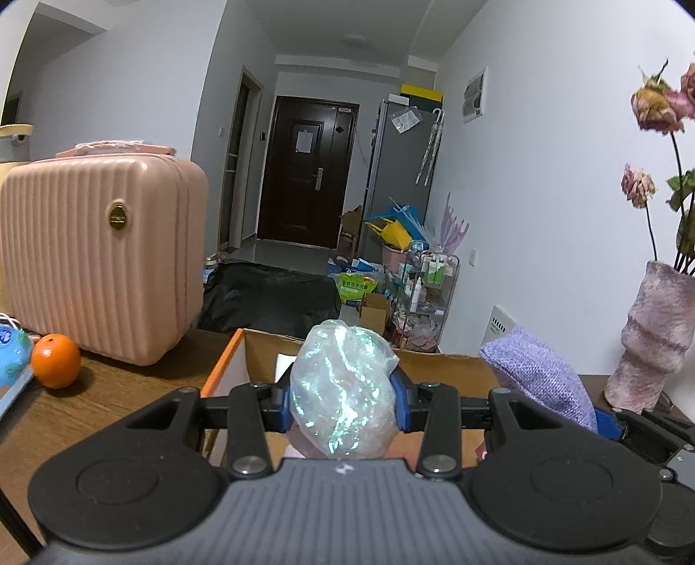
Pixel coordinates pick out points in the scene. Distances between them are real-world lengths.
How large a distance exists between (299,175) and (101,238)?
4471 mm

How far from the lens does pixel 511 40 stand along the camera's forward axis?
1223 millimetres

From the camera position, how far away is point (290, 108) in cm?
408.4

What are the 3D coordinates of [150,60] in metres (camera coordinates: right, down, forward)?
(-1.684, -1.979, 1.886)

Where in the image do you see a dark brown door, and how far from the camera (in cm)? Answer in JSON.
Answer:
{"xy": [306, 174], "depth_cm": 441.3}

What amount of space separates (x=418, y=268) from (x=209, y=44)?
240.6 cm

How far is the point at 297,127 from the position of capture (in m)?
4.182

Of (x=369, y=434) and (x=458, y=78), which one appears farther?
(x=458, y=78)

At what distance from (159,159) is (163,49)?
2.850 m

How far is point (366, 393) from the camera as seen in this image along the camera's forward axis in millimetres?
115

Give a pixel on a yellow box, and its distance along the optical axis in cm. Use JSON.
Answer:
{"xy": [420, 92], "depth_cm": 259.8}

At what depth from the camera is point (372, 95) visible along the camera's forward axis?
3979mm

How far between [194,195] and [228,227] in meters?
3.644

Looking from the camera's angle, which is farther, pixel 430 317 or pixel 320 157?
pixel 320 157

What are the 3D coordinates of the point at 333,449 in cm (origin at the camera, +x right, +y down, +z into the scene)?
(-0.4, 5.5, 10.4)

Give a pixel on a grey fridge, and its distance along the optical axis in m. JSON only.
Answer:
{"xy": [400, 174], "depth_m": 2.729}

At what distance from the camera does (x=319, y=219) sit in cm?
462.9

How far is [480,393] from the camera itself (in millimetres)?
367

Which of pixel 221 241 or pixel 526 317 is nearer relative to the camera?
pixel 526 317

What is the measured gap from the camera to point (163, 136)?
84.08 inches
